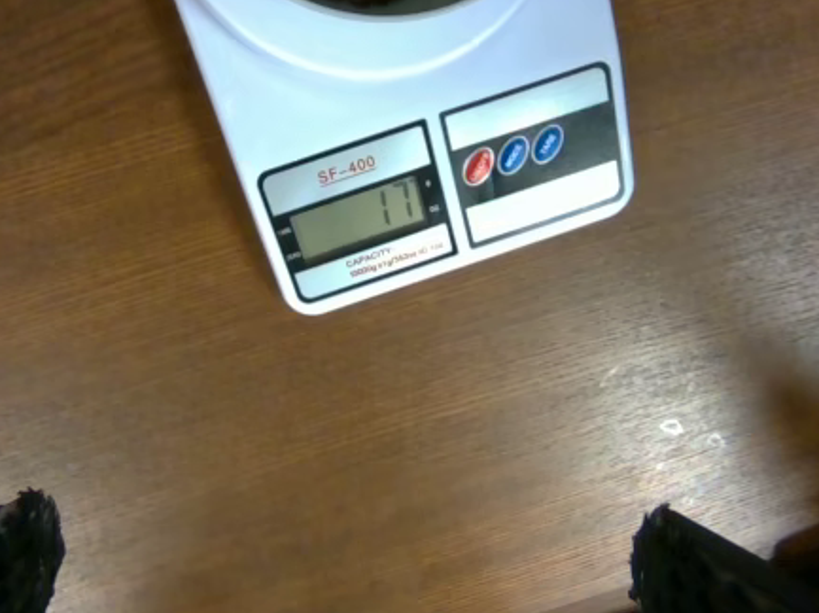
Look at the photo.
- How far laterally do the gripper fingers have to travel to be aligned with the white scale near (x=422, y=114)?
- 25 millimetres to the right, roughly.
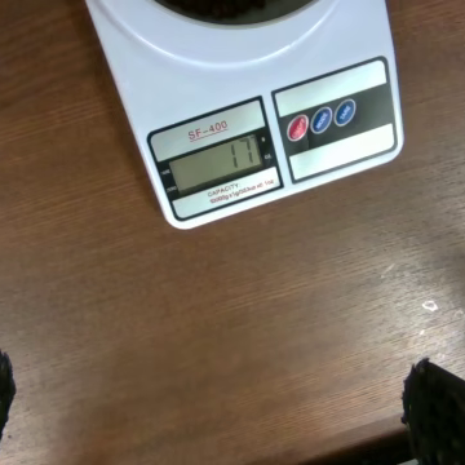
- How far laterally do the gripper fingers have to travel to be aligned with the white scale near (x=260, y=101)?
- 25 millimetres to the right, roughly.
